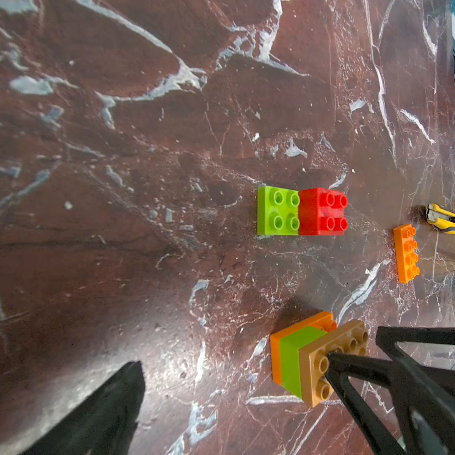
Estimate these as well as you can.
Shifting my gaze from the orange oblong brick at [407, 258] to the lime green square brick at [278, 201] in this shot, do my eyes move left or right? Left
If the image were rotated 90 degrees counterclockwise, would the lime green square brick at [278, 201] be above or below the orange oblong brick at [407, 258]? Below
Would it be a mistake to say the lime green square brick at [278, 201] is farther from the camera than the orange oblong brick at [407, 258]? Yes
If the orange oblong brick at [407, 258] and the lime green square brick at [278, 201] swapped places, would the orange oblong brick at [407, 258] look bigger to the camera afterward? Yes
